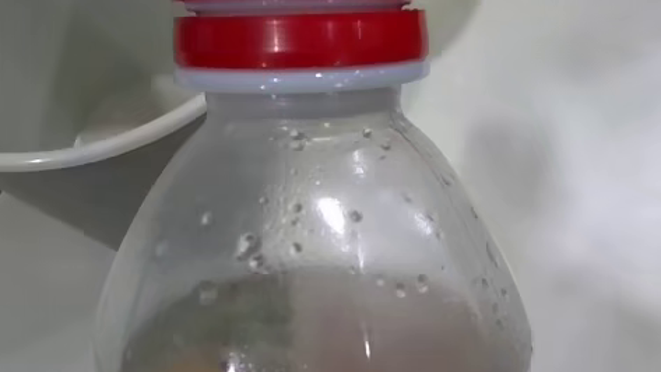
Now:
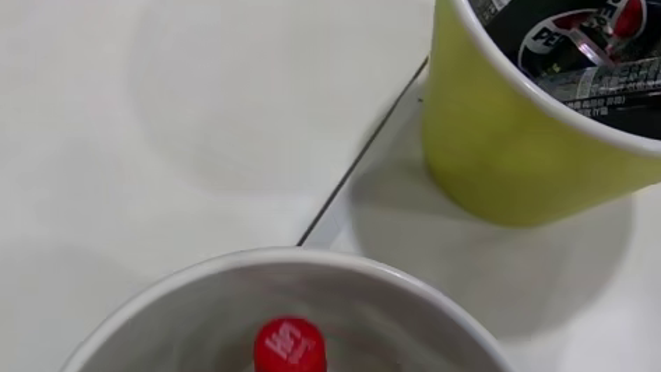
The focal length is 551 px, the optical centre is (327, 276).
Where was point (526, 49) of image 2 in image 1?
out of view
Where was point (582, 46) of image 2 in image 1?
out of view
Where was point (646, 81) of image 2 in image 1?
out of view
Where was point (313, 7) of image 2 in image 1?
out of view
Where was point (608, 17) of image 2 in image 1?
out of view
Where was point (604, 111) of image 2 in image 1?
out of view
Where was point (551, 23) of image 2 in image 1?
out of view
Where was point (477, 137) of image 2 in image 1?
out of view
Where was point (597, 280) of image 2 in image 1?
[450, 34]
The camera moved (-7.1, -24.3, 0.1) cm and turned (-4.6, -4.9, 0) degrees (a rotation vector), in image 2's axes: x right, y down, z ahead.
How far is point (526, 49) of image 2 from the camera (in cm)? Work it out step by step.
In image 1: out of view, so can't triangulate
Estimated depth ≈ 30.1 cm
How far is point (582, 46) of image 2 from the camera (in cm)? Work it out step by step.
In image 1: out of view, so can't triangulate
Estimated depth ≈ 31.6 cm
